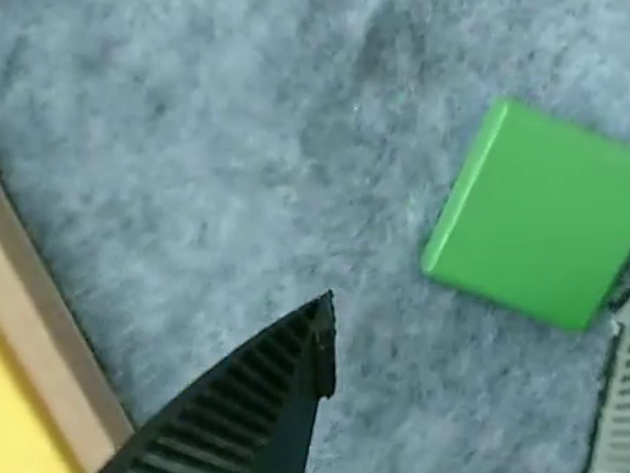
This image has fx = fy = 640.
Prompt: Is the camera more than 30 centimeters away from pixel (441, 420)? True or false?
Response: False

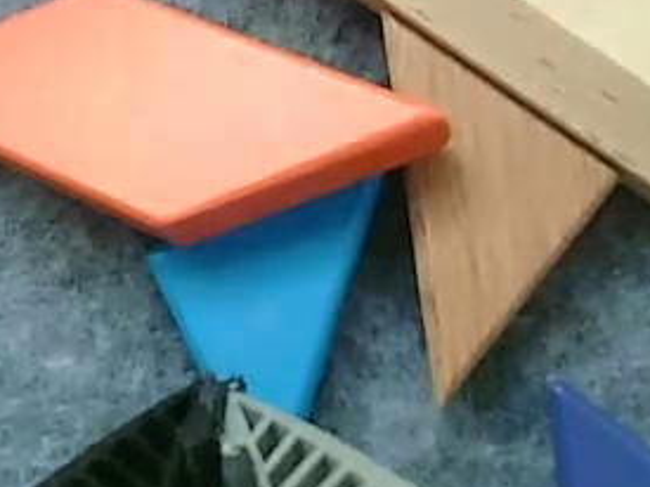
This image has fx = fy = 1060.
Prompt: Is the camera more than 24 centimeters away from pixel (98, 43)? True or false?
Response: False

